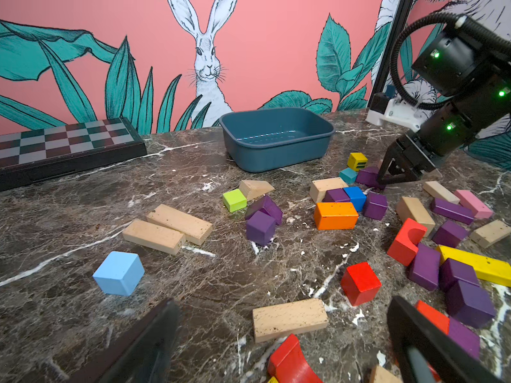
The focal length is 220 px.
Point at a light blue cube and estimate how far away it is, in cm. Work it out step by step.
Pixel: (117, 275)
Endpoints: (104, 260), (136, 285)
Apparent size = √((136 - 104)² + (285 - 260)²) = 41 px
Physical size ≈ 4.1 cm
Distance from the camera = focal length · physical size / apparent size = 220 · 4.1 / 41 = 22.0 cm
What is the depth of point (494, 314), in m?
0.224
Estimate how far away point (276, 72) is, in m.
0.630
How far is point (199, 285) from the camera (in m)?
0.245
